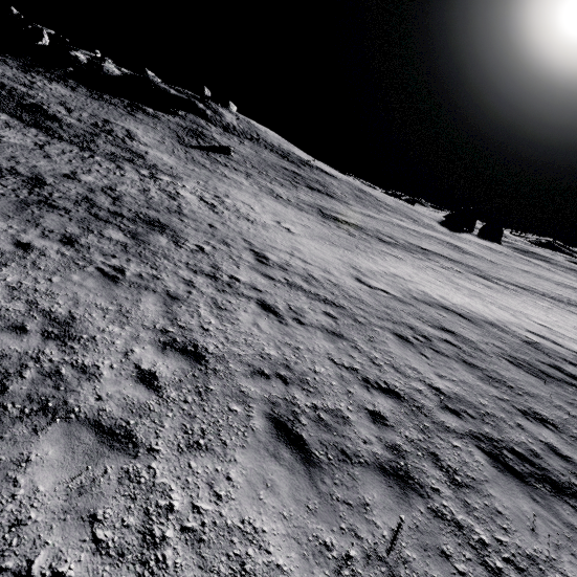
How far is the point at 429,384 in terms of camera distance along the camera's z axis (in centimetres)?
794

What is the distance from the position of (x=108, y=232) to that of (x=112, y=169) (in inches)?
453

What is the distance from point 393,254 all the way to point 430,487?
19930 mm

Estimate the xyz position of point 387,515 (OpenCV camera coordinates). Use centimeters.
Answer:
(131, 298, 456)

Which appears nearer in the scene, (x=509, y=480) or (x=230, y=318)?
(x=509, y=480)

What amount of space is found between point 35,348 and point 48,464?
7.24ft

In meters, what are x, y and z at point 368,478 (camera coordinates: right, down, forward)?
(1.16, 2.74, 5.01)

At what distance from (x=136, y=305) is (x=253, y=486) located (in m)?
4.60

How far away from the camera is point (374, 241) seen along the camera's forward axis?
26862 millimetres

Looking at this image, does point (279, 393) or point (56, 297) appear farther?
point (56, 297)

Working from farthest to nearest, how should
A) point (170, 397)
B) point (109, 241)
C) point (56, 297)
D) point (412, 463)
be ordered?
point (109, 241) > point (56, 297) > point (412, 463) > point (170, 397)

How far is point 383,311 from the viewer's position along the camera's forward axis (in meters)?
11.8

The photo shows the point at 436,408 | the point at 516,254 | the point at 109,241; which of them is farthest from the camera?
the point at 516,254

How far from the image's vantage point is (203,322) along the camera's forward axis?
7447 mm

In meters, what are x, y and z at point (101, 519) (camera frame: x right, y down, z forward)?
(-1.87, 2.30, 3.44)

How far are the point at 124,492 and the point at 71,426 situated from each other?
114 centimetres

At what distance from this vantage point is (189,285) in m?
8.98

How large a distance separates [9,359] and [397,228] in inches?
1538

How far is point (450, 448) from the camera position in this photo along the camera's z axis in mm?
6143

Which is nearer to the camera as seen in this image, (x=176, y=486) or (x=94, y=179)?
(x=176, y=486)

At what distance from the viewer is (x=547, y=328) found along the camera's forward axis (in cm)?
1678

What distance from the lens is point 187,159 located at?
3264cm

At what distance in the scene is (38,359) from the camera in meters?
5.02
